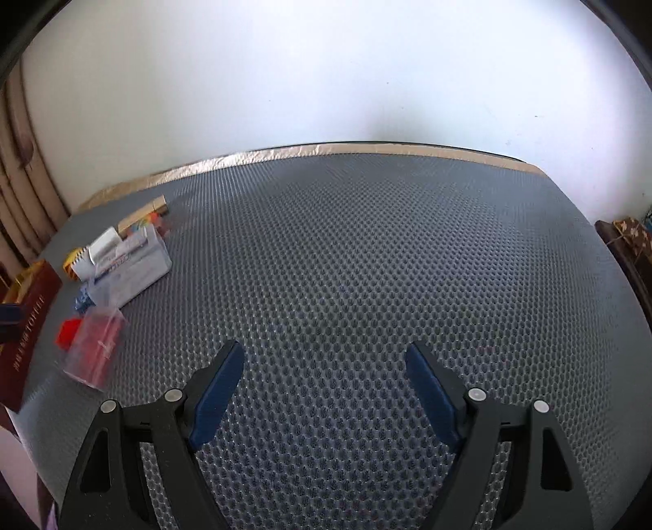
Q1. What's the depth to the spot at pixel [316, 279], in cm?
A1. 18.3 cm.

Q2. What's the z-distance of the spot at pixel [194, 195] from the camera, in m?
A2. 0.313 m.

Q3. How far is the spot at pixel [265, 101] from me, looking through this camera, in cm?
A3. 36.0 cm.

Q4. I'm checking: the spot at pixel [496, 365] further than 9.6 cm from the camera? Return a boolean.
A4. True

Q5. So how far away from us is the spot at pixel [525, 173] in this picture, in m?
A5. 0.285 m.

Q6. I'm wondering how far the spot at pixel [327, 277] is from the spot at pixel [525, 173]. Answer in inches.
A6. 14.7 in.

